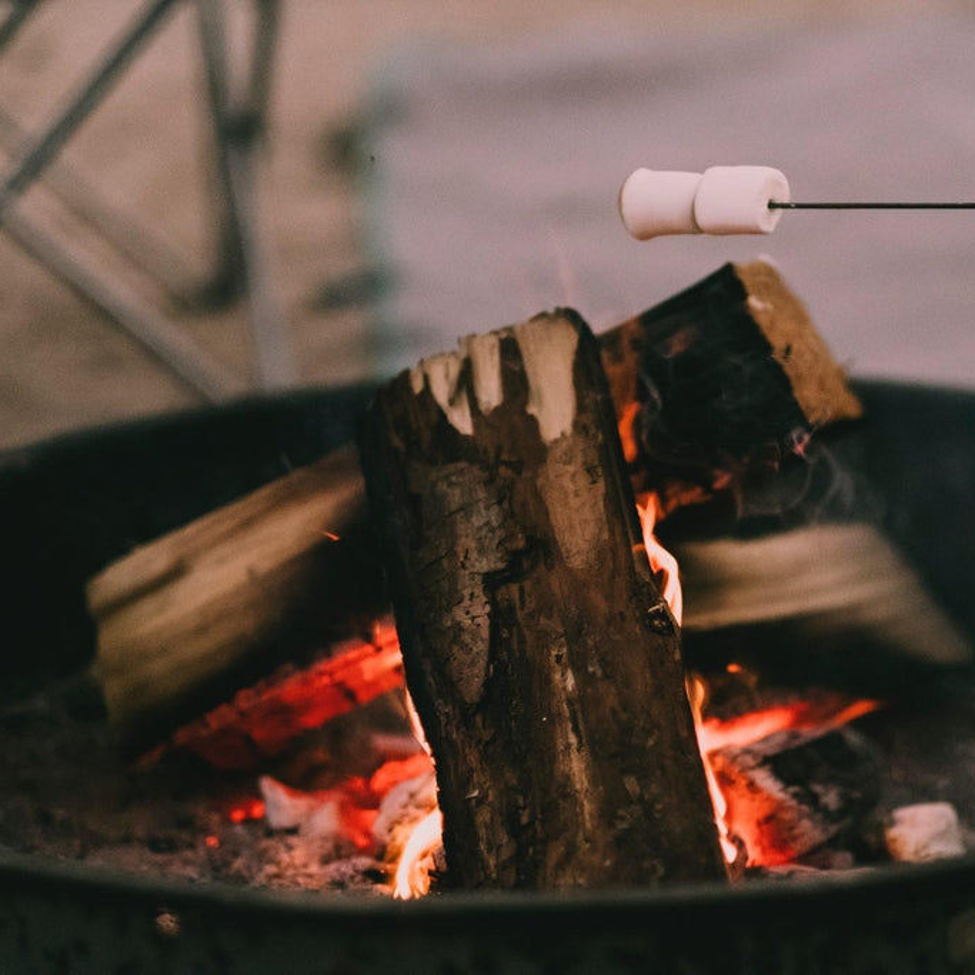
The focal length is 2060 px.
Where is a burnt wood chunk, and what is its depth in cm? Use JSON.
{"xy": [536, 618], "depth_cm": 90.7}
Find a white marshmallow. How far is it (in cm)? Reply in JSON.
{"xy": [740, 199], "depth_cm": 86.6}
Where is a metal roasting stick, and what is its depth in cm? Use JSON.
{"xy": [768, 200], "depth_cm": 88.2}
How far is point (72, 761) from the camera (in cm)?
114.2
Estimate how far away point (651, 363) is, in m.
1.05
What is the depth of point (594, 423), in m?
0.95
